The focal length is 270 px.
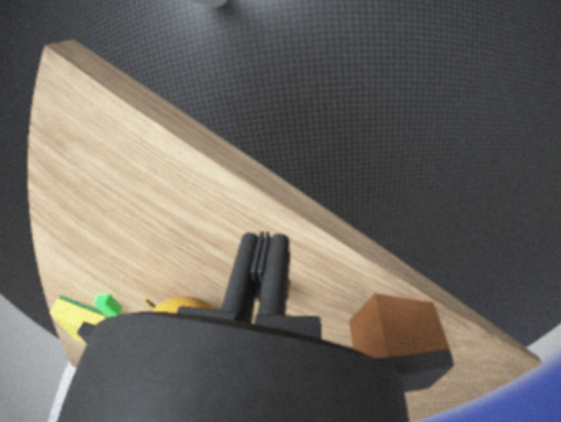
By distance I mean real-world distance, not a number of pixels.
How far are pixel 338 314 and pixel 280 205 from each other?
11.5 centimetres

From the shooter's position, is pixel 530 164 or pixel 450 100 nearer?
pixel 450 100

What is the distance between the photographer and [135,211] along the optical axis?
5.93 inches

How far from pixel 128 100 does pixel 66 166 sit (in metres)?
0.071

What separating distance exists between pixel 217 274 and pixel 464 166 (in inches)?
41.70

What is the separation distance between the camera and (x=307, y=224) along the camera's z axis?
5.81 inches

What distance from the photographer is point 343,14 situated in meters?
0.619

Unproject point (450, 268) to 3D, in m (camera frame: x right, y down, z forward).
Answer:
(0.922, 0.321, 1.221)

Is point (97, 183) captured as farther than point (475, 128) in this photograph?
No

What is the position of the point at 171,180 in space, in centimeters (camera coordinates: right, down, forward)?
(-5.9, -1.6, 13.5)

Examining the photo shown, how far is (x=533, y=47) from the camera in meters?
0.523

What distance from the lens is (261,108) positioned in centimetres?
82.3

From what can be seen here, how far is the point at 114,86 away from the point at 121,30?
0.912 meters

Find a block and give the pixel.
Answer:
(397, 327)

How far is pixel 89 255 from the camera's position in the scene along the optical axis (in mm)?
184

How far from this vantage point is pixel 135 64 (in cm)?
73.9

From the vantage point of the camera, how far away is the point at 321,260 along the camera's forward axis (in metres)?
0.163

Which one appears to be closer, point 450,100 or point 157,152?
point 157,152
